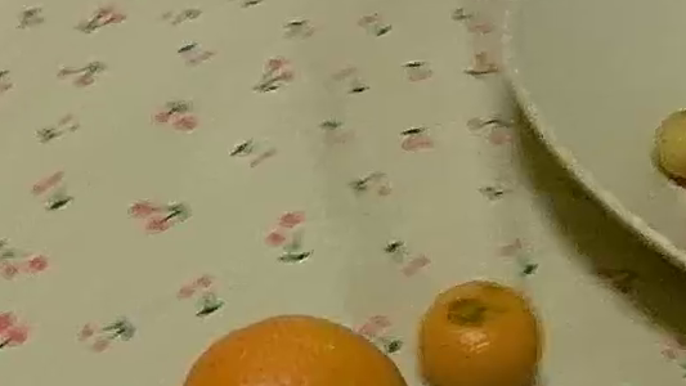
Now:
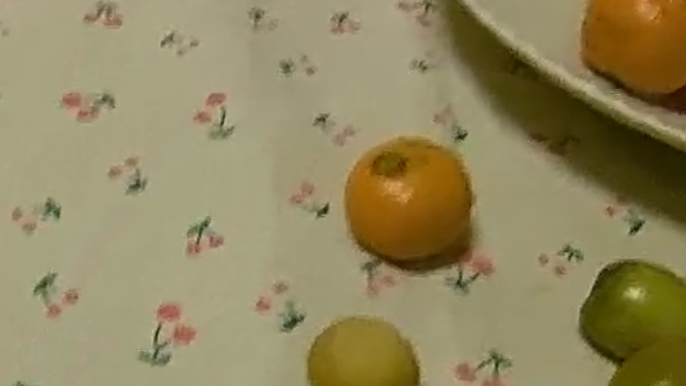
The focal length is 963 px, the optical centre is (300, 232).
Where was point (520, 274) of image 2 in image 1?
out of view
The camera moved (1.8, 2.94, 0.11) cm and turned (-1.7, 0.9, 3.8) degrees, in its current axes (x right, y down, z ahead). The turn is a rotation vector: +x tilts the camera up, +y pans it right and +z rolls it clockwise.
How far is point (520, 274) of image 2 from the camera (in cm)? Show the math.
Match in image 1: out of view, so can't triangulate
Depth ≈ 27.1 cm
